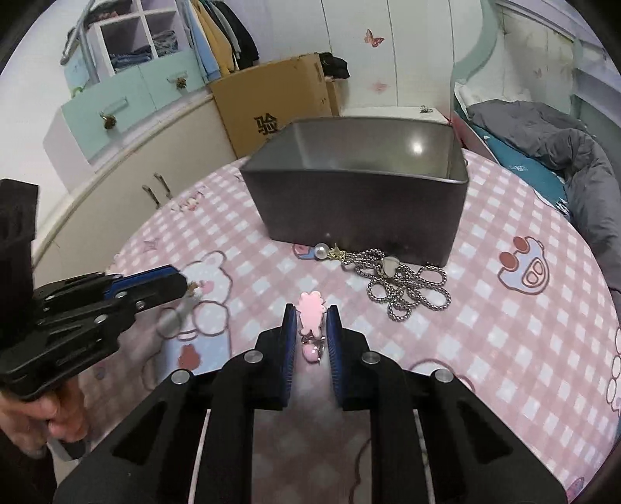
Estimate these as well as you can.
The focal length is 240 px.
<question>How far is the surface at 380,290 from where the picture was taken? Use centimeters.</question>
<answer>It's about 14.6 cm away.</answer>
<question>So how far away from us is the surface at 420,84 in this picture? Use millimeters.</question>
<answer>Roughly 1144 mm.</answer>
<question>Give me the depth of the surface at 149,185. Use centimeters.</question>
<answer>Close to 65.4 cm.</answer>
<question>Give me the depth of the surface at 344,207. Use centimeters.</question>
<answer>About 14.0 cm.</answer>
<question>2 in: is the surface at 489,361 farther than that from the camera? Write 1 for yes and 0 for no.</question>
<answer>1</answer>
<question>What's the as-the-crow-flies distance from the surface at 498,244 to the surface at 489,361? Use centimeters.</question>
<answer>Around 9.5 cm.</answer>
